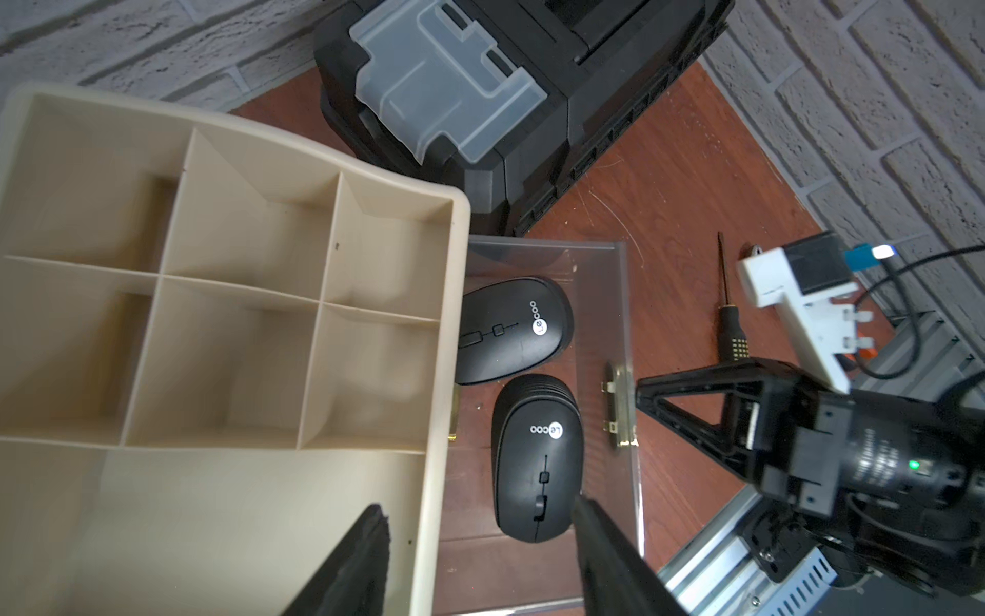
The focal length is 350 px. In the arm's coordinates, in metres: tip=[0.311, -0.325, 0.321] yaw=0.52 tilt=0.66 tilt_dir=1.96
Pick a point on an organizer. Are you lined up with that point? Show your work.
Organizer: at (193, 394)
Spot straight below the gripper: (458, 417)
Gap right in the picture ≈ -0.116 m
Gap up in the picture ≈ 0.029 m
Picture right, in the arm's axes = (cos(yaw), sin(yaw)) = (cos(0.52), sin(0.52)) = (0.868, 0.497)
Picture up, in the arm's axes = (-sin(yaw), cos(yaw)) = (-0.497, 0.868)
Move = gap right * picture right + gap up * picture up = -0.116 * (0.868, 0.497) + 0.029 * (-0.497, 0.868) = (-0.115, -0.032) m
Target = tip + move = (0.311, -0.325) + (-0.115, -0.032) = (0.196, -0.357) m
Length of the move = sqrt((-0.115)^2 + (-0.032)^2) = 0.119 m
Lined up (within 0.02 m)? 0.119 >= 0.02, so no
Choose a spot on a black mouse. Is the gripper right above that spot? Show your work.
Black mouse: at (538, 439)
Spot straight below the gripper: (458, 417)
Gap right in the picture ≈ 0.044 m
Gap up in the picture ≈ 0.002 m
Picture right, in the arm's axes = (cos(yaw), sin(yaw)) = (cos(0.52), sin(0.52)) = (0.868, 0.497)
Picture up, in the arm's axes = (-sin(yaw), cos(yaw)) = (-0.497, 0.868)
Move = gap right * picture right + gap up * picture up = 0.044 * (0.868, 0.497) + 0.002 * (-0.497, 0.868) = (0.037, 0.024) m
Target = tip + move = (0.311, -0.325) + (0.037, 0.024) = (0.348, -0.301) m
Length of the move = sqrt(0.037^2 + 0.024^2) = 0.044 m
Lined up (within 0.02 m)? 0.044 >= 0.02, so no
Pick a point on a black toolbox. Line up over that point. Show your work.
Black toolbox: at (603, 52)
Spot straight below the gripper: (458, 417)
Gap right in the picture ≈ 0.107 m
Gap up in the picture ≈ 0.273 m
Picture right, in the arm's axes = (cos(yaw), sin(yaw)) = (cos(0.52), sin(0.52)) = (0.868, 0.497)
Picture up, in the arm's axes = (-sin(yaw), cos(yaw)) = (-0.497, 0.868)
Move = gap right * picture right + gap up * picture up = 0.107 * (0.868, 0.497) + 0.273 * (-0.497, 0.868) = (-0.043, 0.290) m
Target = tip + move = (0.311, -0.325) + (-0.043, 0.290) = (0.268, -0.035) m
Length of the move = sqrt((-0.043)^2 + 0.290^2) = 0.293 m
Lined up to begin with (within 0.02 m)? 0.293 >= 0.02, so no
